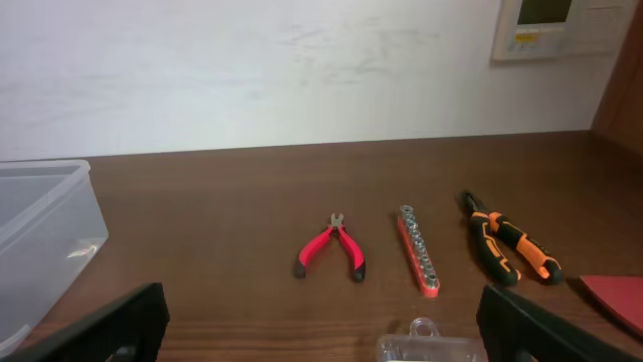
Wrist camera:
To come in line with the gripper, the container at pixel (45,241) has to travel across the image to the right.
Best lateral move for the gripper to line up with the scraper at pixel (618,298): right.
The answer for where the scraper at pixel (618,298) is vertically in the image relative to the container at pixel (45,241) is down.
